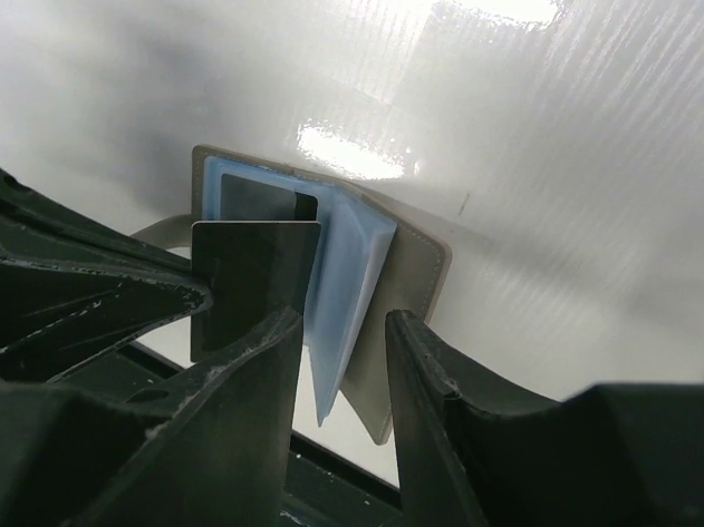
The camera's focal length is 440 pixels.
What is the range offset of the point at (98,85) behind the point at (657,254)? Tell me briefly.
Depth difference is 4.8 centimeters.
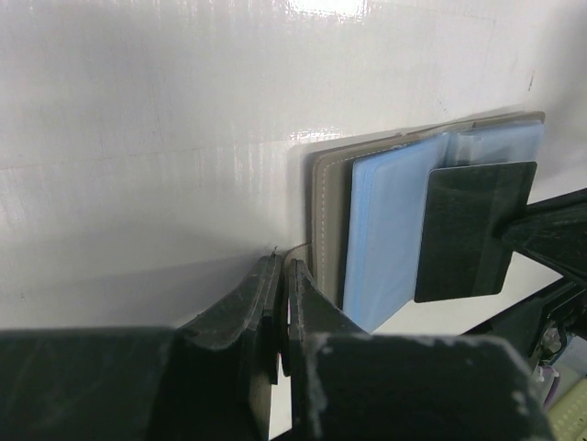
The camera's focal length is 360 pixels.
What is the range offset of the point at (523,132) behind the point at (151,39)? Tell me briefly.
Depth difference is 8.8 centimeters.
